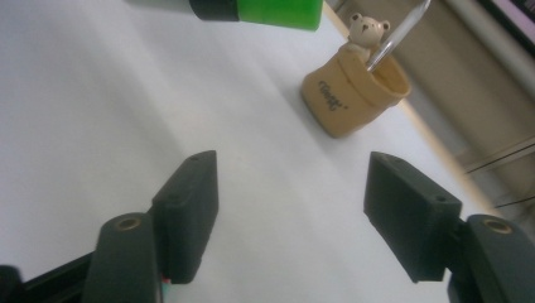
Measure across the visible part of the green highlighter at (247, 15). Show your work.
Actual span ≈ 6.2 cm
Opposite edges: (197, 15), (319, 15)
Span in pixels = 319 − 197 = 122 px
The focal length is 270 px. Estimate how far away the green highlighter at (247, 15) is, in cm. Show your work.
Depth = focal length × actual span ÷ span in pixels = 270 × 6.2 ÷ 122 = 13.7 cm
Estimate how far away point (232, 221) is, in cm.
18.8
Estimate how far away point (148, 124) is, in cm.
19.3
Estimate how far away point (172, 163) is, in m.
0.187
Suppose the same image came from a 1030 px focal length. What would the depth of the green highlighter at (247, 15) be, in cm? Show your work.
Depth = focal length × actual span ÷ span in pixels = 1030 × 6.2 ÷ 122 = 52.3 cm
